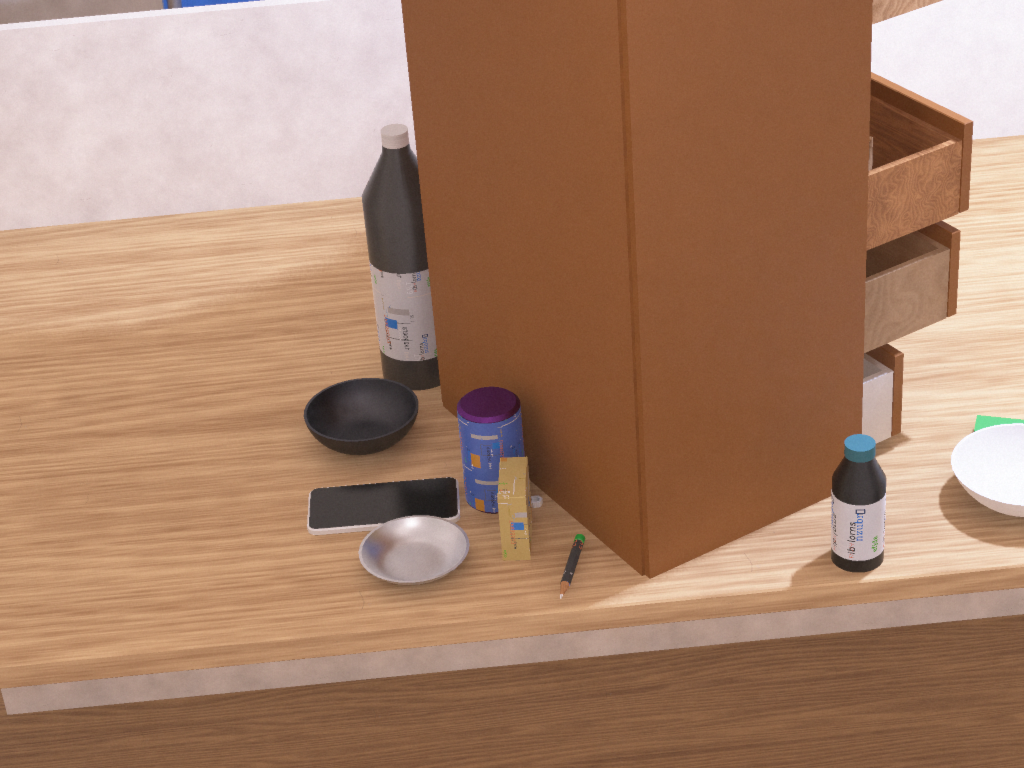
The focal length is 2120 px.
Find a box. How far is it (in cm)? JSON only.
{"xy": [515, 508], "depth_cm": 212.1}
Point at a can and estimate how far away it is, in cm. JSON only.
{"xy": [488, 441], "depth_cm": 217.3}
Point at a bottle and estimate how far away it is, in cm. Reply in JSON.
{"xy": [400, 264], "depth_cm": 235.2}
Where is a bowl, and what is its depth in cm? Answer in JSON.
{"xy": [414, 549], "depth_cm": 217.8}
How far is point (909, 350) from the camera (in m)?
2.442
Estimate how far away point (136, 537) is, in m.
2.236
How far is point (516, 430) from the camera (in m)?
2.183
